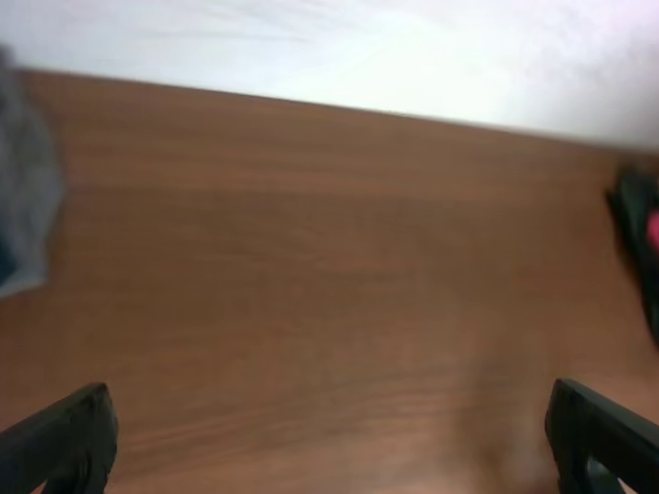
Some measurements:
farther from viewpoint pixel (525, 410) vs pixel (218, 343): pixel (525, 410)
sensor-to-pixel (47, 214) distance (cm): 41.4
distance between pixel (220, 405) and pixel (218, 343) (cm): 5.7
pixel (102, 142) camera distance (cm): 48.0
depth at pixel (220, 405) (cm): 40.0
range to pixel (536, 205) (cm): 68.7
